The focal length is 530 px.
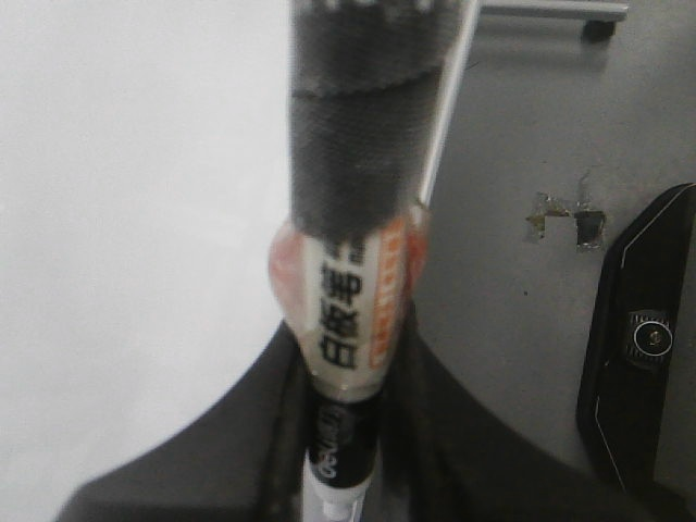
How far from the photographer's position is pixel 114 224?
27.1 cm

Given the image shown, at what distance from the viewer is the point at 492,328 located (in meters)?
1.006

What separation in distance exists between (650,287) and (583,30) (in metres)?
0.552

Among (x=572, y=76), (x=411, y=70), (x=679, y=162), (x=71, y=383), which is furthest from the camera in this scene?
(x=572, y=76)

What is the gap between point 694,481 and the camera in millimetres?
637

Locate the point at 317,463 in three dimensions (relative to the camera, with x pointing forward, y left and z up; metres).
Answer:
(0.112, 0.007, -0.047)

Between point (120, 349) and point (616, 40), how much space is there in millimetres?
1097

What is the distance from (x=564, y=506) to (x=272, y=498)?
32 mm

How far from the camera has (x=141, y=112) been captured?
0.272m

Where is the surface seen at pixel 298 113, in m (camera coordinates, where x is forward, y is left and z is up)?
(0.081, 0.008, 0.019)

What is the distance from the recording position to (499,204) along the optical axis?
1.054 metres

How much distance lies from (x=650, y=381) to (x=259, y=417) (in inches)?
34.14

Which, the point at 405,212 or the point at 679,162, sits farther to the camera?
the point at 679,162

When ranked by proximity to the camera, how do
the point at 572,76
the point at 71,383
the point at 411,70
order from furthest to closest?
the point at 572,76
the point at 71,383
the point at 411,70

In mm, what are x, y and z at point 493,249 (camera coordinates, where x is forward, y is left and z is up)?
(1039, -281, -25)

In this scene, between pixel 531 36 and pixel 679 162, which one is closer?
pixel 679 162

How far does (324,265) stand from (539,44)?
1.155 m

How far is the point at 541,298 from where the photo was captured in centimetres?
99.1

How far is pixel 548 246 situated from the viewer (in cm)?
100.8

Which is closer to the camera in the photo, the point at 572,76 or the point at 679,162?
the point at 679,162

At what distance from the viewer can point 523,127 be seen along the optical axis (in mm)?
1073

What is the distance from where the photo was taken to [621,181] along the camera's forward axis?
0.993 metres
